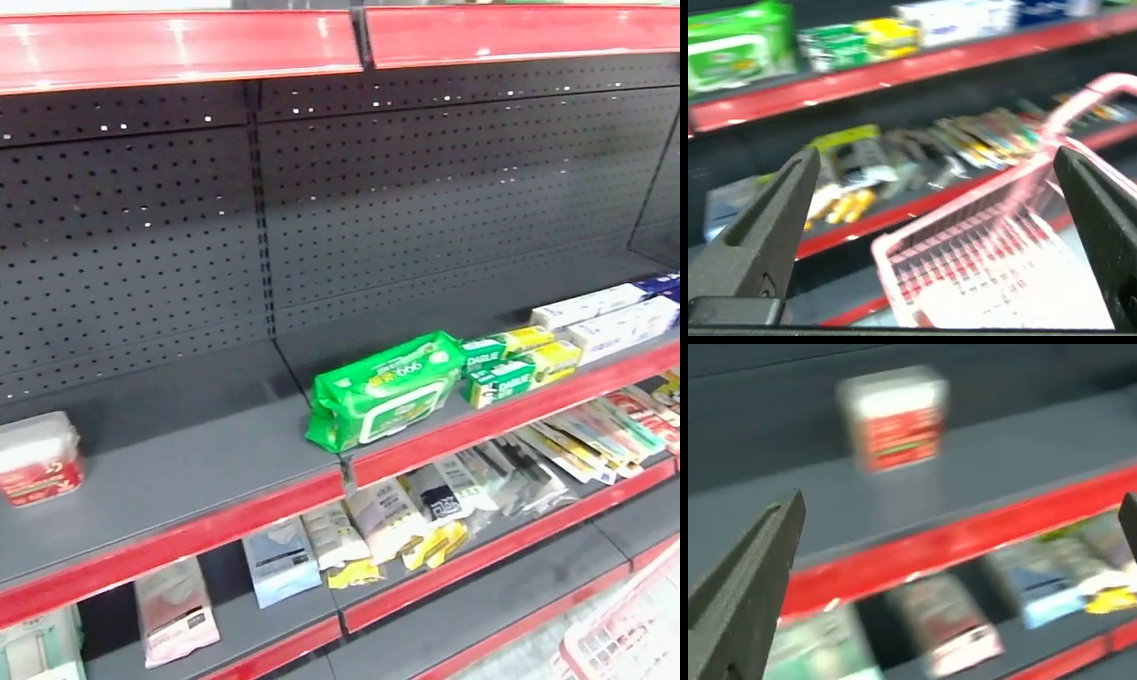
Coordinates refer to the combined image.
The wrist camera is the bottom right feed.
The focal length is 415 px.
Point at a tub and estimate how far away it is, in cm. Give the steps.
Position in the image: (895, 417)
Edge pixels: (889, 371), (908, 464)
Apparent size = √((908 − 889)² + (464 − 371)²) = 95 px
Actual size ≈ 9.7 cm
Distance from the camera = focal length × actual size ÷ apparent size = 415 × 9.7 ÷ 95 = 42.4 cm
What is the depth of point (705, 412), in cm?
54.3
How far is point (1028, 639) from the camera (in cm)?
76.9
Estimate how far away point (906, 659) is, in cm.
74.2
